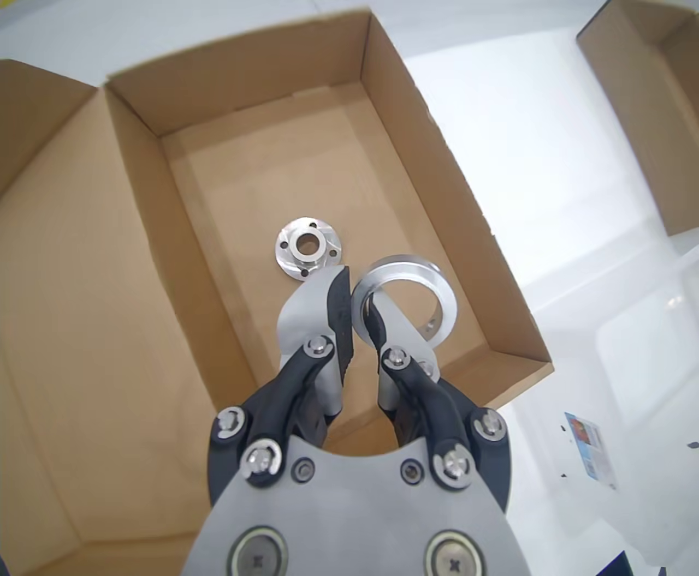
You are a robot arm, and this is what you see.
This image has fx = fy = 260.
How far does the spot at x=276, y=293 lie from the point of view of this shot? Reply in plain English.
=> Close to 8.9 in.
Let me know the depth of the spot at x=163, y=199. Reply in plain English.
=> Maybe 7.6 in.
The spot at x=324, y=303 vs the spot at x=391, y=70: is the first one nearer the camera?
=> Yes
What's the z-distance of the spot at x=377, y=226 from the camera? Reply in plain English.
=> Around 9.6 in.
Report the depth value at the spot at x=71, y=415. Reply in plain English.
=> It's about 6.5 in away.
